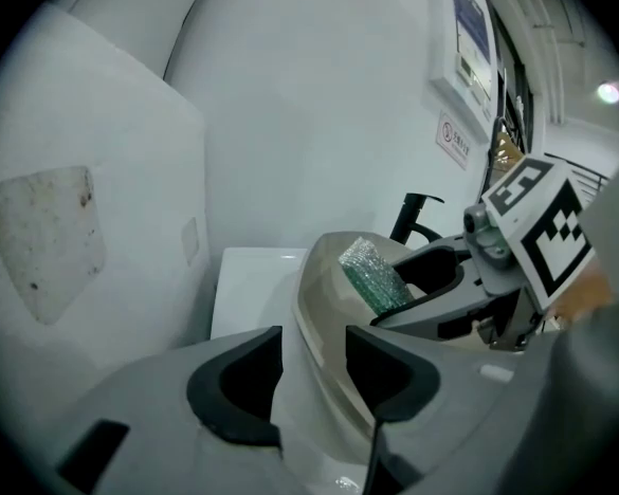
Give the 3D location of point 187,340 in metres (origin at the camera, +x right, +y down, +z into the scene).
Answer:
(-0.172, 0.129, 0.175)

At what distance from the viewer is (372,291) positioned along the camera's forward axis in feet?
0.40

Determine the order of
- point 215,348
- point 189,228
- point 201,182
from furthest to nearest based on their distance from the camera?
1. point 201,182
2. point 189,228
3. point 215,348

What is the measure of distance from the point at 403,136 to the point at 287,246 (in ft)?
1.32

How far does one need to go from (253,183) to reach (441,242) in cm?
30.9

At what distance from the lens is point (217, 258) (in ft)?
1.05

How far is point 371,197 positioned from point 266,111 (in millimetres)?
294

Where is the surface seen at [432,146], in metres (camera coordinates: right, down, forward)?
(0.361, -0.304, 0.355)

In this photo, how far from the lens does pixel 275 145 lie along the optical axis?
0.26m

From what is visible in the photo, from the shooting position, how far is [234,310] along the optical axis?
0.19m

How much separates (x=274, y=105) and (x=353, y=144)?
0.582ft

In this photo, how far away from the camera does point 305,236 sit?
0.36 metres

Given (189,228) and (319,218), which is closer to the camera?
(189,228)

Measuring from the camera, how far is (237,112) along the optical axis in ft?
0.71

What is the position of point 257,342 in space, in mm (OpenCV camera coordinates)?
(-26, 47, 71)

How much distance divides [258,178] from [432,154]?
49.2 centimetres

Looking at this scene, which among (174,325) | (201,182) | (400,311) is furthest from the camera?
(201,182)

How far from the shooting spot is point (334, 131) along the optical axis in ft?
0.92

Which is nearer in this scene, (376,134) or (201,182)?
(201,182)

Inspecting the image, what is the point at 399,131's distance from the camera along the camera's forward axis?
1.029ft

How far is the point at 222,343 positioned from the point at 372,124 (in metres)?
0.43

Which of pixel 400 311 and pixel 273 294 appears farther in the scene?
pixel 273 294

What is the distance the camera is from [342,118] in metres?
0.27
